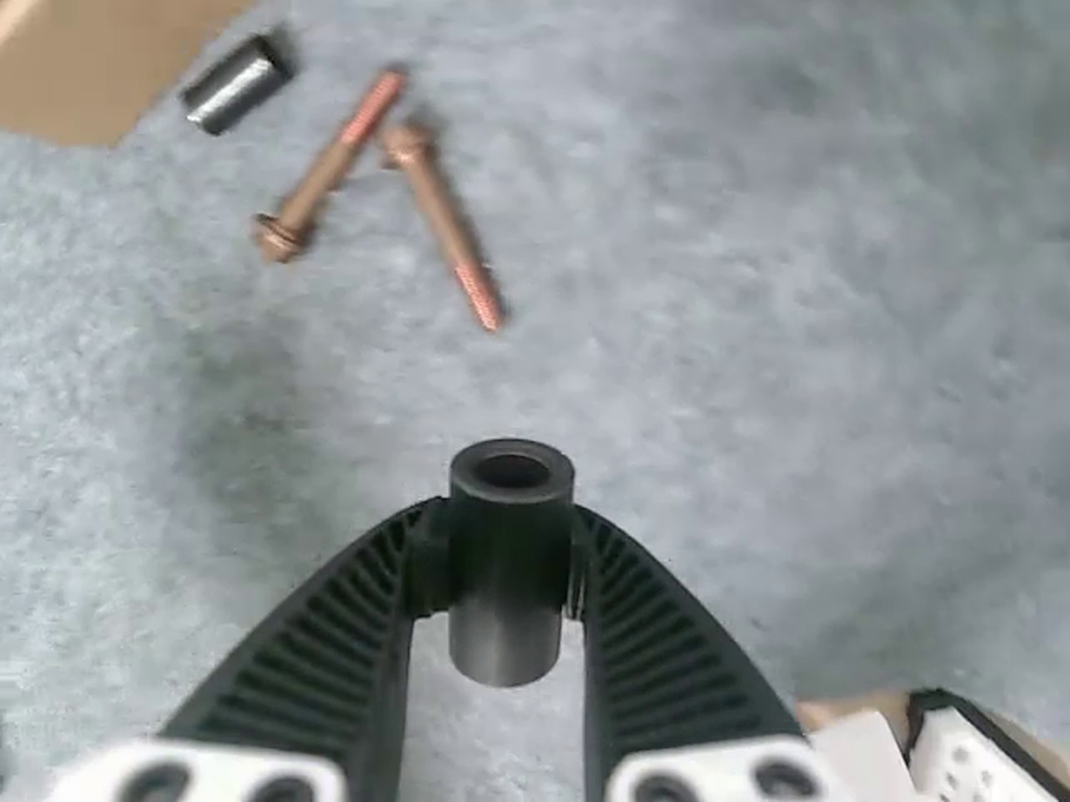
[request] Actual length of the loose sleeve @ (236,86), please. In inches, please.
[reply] ~1.5 in
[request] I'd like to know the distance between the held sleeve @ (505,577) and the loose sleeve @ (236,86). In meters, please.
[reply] ~0.217 m
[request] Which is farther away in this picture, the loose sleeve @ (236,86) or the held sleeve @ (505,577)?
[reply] The loose sleeve
